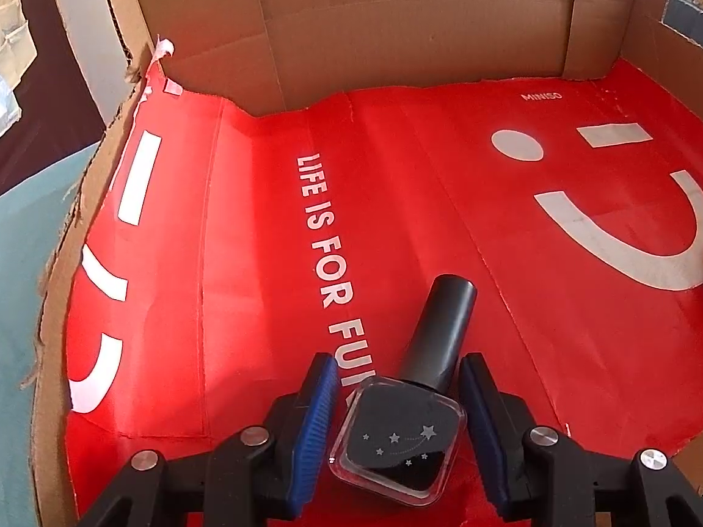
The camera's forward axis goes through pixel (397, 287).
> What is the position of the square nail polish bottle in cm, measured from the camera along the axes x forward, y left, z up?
(9.5, -0.1, -4.9)
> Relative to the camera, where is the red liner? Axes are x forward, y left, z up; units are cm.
(15.4, 6.1, 0.4)
